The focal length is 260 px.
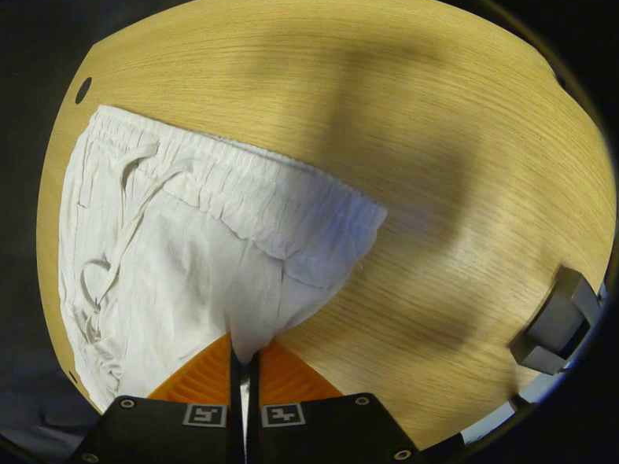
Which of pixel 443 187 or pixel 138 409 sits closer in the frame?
pixel 138 409

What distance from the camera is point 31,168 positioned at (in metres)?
0.245

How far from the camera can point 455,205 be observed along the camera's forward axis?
0.103 metres

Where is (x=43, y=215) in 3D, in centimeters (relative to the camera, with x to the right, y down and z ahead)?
(-48.5, -3.4, 26.9)

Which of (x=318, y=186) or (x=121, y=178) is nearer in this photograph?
(x=318, y=186)

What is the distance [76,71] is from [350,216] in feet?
1.989

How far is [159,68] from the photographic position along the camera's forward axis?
0.514 ft

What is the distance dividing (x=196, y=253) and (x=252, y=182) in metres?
0.057

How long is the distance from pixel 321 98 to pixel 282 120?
0.026 m

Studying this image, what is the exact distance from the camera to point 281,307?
121 mm

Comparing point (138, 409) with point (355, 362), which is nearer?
point (138, 409)

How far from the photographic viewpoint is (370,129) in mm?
112

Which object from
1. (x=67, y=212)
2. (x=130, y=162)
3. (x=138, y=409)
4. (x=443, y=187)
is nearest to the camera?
(x=138, y=409)

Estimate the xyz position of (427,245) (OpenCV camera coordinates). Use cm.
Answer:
(5.6, 0.7, 10.8)

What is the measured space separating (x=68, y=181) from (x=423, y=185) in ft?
1.143

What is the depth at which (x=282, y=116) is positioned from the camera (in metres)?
0.125

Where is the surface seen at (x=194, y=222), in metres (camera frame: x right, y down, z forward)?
(-0.066, -0.006, 0.135)

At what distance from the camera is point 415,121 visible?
105 millimetres

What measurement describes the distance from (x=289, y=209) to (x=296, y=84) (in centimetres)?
8.3

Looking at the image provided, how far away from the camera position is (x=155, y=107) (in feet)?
0.513

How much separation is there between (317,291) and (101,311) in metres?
0.230

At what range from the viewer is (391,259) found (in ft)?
0.372

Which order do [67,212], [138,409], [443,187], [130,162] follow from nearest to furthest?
[138,409]
[443,187]
[130,162]
[67,212]
